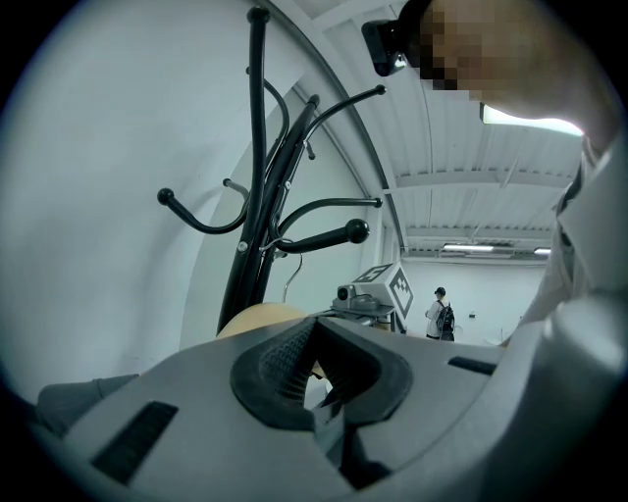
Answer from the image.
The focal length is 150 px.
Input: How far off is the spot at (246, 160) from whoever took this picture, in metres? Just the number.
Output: 0.560
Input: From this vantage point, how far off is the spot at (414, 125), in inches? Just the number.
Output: 39.8
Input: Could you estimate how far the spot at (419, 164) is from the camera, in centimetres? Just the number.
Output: 143.4
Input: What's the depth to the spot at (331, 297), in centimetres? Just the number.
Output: 119.2
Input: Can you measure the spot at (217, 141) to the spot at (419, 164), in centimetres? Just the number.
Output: 204.0
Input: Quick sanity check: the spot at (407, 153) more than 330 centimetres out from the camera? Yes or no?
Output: no
